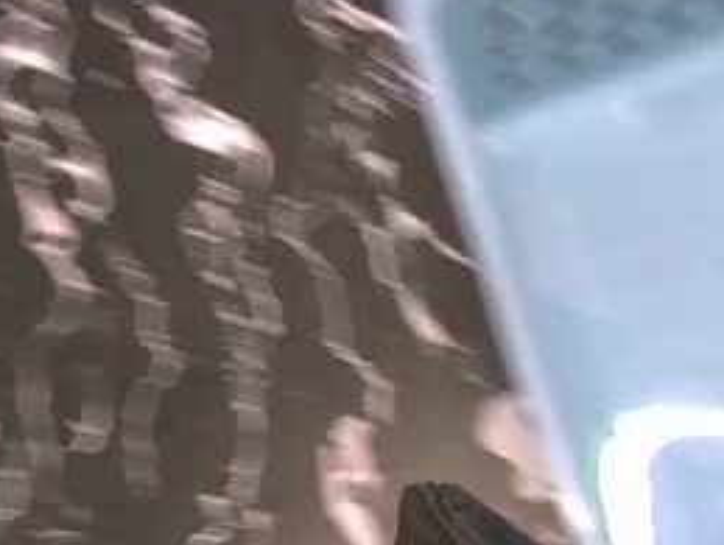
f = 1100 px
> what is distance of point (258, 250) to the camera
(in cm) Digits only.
34.0
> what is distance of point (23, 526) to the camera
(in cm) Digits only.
33.0
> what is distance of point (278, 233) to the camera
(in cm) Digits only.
34.0
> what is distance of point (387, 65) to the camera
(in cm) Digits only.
34.8
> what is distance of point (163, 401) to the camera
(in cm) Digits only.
33.3
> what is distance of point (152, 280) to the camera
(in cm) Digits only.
34.4
